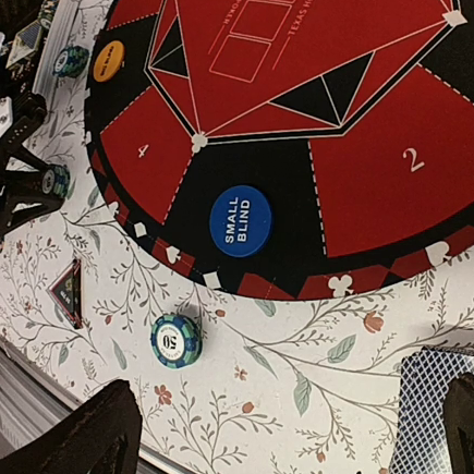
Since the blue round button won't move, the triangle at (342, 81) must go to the left in the image to meet it.
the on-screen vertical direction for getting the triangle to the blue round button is down
